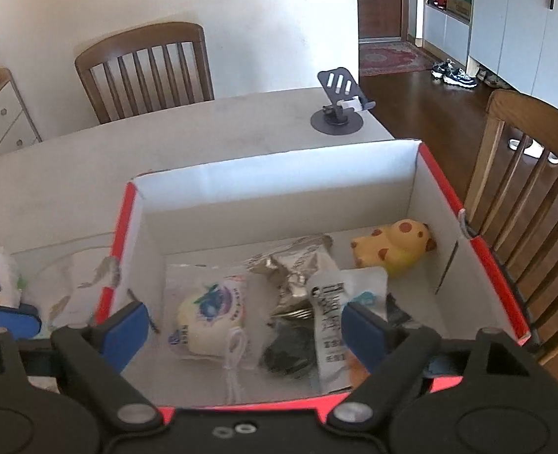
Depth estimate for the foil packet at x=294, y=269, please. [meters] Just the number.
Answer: 0.312
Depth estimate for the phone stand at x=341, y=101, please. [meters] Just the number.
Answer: 0.495
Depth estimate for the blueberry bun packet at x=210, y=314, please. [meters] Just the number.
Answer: 0.291
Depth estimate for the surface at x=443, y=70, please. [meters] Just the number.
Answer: 2.199
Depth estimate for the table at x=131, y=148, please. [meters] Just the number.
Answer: 0.553
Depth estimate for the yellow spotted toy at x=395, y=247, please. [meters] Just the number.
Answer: 0.315
